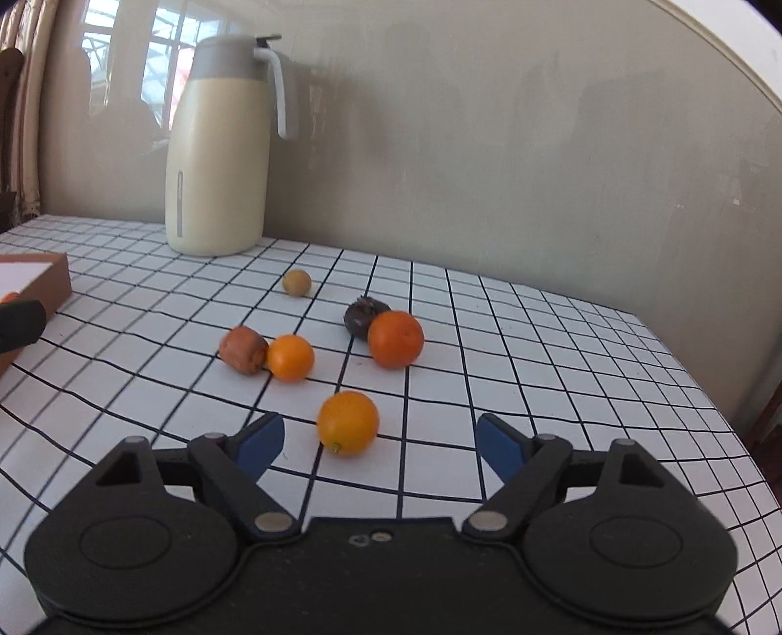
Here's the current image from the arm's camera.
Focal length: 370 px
The width of the orange fruit @ (348, 419) is 34 millimetres.
From the viewpoint of this photo, the orange fruit @ (348, 419) is 189 millimetres away.
The grey lid @ (221, 56) sits 294 millimetres from the camera.
